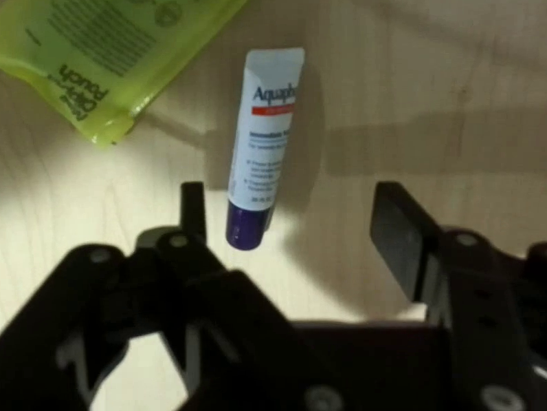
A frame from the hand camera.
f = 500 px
[request] Any idea how wide the tube is, in millimeters? Number only.
[reply] 19
[request] Give me the longest visible dimension of the tube. Give it in millimeters. Number only.
[reply] 83
[request] Give me the range from the camera to the tube. Give it in millimeters. Number only.
[reply] 179
